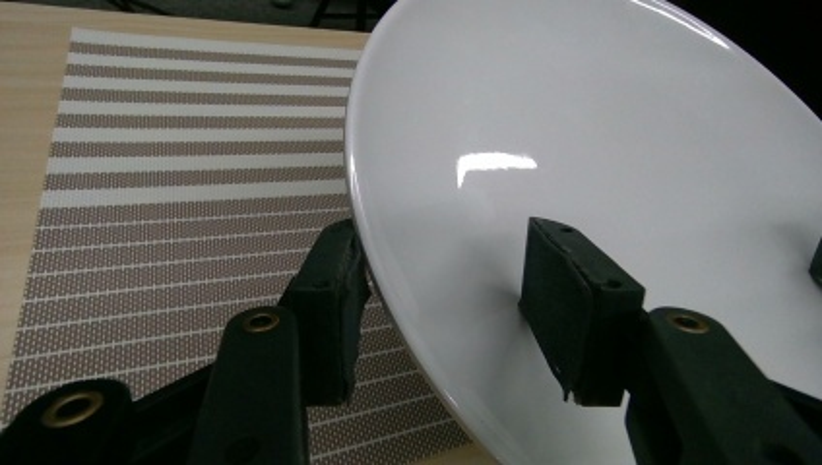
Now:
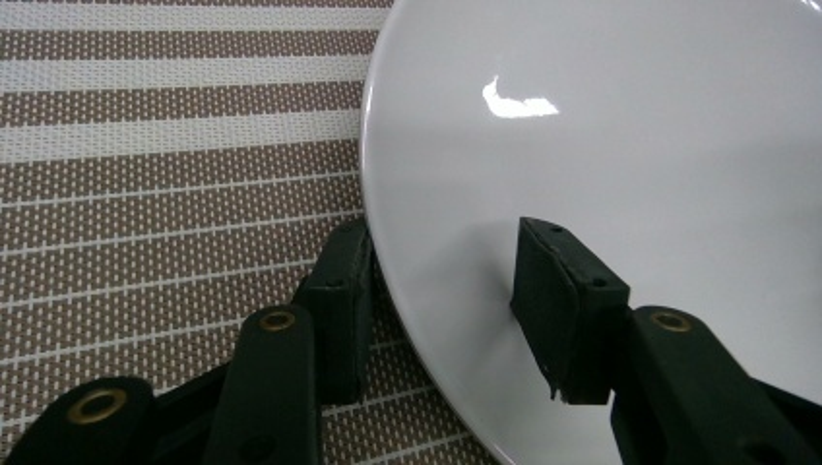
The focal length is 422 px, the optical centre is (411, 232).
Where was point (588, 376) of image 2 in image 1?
on the gripper
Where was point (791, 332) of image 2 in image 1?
hidden
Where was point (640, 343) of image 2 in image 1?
on the gripper
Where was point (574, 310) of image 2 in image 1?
on the gripper
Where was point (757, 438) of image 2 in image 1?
on the gripper
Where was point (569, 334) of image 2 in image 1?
on the gripper
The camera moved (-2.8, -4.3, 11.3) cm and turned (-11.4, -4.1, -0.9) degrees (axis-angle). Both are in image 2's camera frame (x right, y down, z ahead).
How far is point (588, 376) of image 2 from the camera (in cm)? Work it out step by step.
In image 1: it moves with the camera, so can't triangulate
Estimated depth ≈ 7.5 cm
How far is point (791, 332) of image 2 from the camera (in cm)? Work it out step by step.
In image 1: hidden, so can't triangulate
Estimated depth ≈ 12.8 cm
